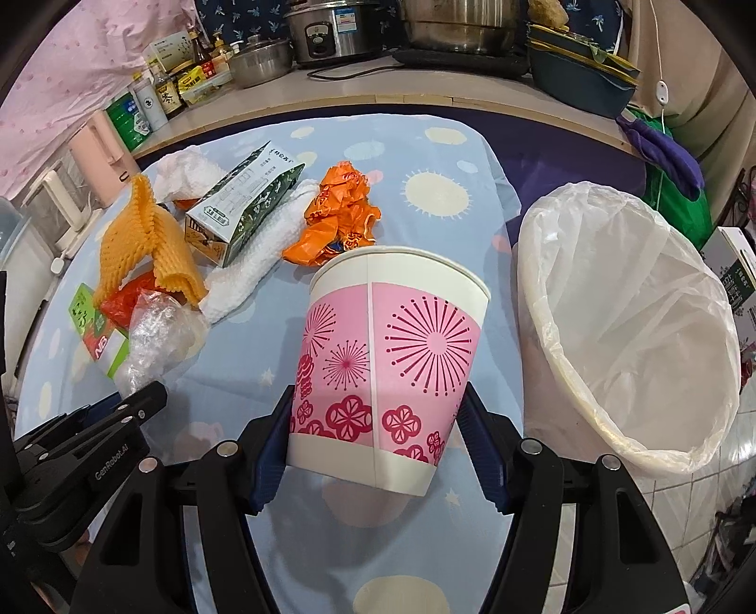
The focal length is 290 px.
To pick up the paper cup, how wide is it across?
2.3 inches
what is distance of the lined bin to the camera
10.4 inches
